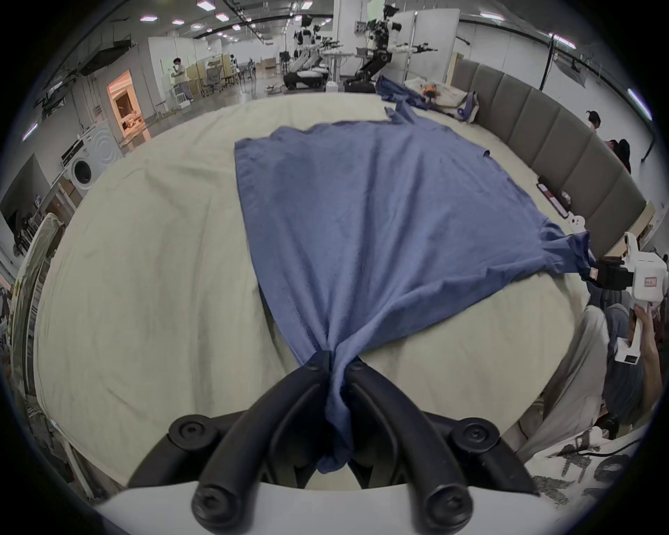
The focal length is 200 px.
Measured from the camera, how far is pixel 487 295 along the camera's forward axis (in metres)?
0.18

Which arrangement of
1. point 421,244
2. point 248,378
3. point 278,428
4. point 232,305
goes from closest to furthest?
point 278,428 < point 248,378 < point 232,305 < point 421,244

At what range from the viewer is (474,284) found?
0.586 ft

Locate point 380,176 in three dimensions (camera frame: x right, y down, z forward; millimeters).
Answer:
(71, -142, 278)

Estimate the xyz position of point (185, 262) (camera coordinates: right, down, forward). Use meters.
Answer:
(-0.179, -0.007, 0.195)

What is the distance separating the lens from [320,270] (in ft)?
0.61

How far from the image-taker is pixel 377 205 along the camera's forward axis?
0.789 feet

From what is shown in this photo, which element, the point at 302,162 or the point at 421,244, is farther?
the point at 302,162

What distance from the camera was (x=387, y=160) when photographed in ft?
1.01

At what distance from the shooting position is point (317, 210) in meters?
0.23

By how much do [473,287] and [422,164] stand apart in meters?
0.25

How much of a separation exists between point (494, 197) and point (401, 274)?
1.001 feet

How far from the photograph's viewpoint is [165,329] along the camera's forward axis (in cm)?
15.3

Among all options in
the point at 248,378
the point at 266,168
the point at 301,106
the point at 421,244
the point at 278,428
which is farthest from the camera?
the point at 301,106

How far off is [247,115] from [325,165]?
486 millimetres

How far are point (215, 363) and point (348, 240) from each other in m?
0.18

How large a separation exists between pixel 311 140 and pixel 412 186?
23.0cm

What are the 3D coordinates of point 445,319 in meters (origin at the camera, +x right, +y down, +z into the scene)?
(0.108, 0.051, 0.171)

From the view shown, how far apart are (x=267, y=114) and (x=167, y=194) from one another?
16.38 inches

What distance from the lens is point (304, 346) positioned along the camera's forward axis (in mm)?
142

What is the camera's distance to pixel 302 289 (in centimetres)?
16.9

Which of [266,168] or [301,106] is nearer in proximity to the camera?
[266,168]
